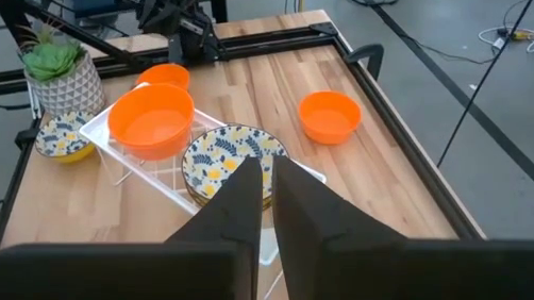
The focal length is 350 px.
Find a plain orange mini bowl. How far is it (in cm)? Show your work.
Pixel: (167, 72)
Edge pixels: (143, 73), (188, 77)
Apparent size = sqrt((188 - 143)^2 + (77 - 73)^2) = 45 px
Physical size ≈ 10.7 cm
Depth = focal length * physical size / apparent size = 350 * 10.7 / 45 = 83.2 cm
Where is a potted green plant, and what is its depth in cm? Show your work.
Pixel: (61, 72)
Edge pixels: (39, 31), (79, 110)
Apparent size = sqrt((79 - 39)^2 + (110 - 31)^2) = 89 px
Physical size ≈ 17.7 cm
Depth = focal length * physical size / apparent size = 350 * 17.7 / 89 = 69.6 cm
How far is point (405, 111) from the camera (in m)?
1.916
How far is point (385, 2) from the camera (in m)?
2.753
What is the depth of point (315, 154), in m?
0.655
